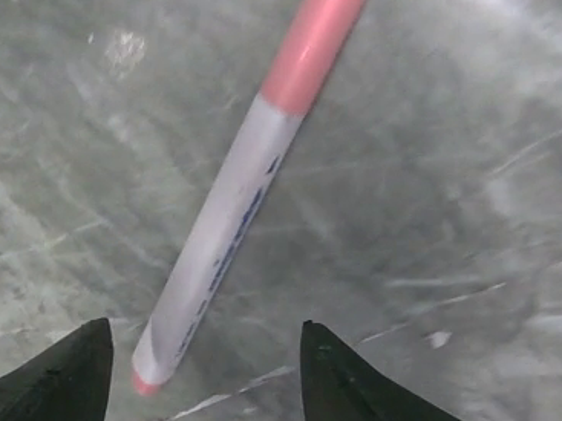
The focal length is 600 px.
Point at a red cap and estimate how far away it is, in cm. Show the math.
Pixel: (333, 3)
Edges: (288, 31), (335, 55)
Span in pixels = sqrt((335 - 288)**2 + (55 - 31)**2) = 53 px
Actual span ~ 1.2 cm
Distance from the camera = focal length * actual span / span in pixels = 600 * 1.2 / 53 = 13.6 cm
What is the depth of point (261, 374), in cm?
18.2
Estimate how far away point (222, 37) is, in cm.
14.4
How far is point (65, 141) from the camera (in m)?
0.160
